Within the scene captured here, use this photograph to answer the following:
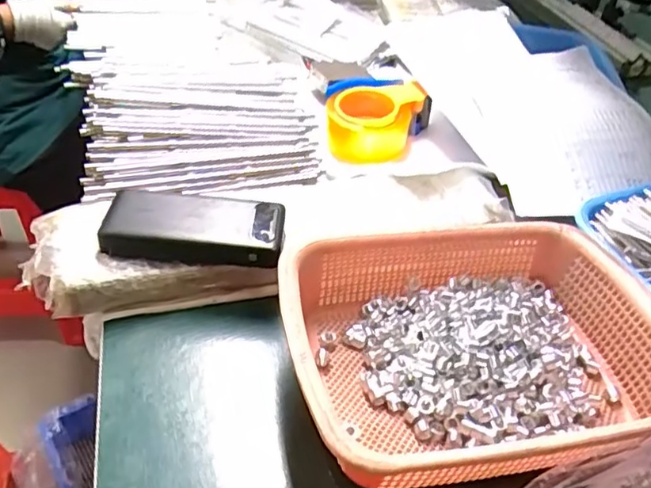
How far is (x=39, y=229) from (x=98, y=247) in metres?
0.058

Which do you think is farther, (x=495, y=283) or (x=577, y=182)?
(x=577, y=182)

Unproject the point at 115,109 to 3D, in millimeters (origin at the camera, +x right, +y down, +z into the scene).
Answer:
(-224, -143, 637)

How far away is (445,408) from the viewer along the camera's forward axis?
0.445 m

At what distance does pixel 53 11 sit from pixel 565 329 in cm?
87.4

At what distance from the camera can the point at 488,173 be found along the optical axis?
0.655m

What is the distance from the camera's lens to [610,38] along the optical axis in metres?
1.010

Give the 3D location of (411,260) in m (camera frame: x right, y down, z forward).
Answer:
(0.076, 0.014, 0.529)

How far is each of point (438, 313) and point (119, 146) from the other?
36.0cm

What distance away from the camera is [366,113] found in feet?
2.407

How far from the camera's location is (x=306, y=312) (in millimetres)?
512

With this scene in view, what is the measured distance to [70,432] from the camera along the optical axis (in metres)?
1.112

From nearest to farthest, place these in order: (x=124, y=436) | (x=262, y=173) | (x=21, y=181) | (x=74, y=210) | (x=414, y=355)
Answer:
(x=124, y=436) → (x=414, y=355) → (x=74, y=210) → (x=262, y=173) → (x=21, y=181)

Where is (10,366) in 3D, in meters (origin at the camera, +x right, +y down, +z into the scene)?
(-0.715, 0.278, 1.357)

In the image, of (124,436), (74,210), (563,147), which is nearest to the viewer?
(124,436)

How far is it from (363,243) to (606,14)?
0.853m

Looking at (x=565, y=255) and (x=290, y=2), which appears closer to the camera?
(x=565, y=255)

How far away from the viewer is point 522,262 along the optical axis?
563mm

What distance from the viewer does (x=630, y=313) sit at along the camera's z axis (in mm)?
493

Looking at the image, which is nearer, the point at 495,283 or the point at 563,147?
the point at 495,283

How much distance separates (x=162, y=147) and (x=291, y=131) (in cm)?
14.2

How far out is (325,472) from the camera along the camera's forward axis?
41.8cm

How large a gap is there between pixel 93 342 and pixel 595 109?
2.051 ft
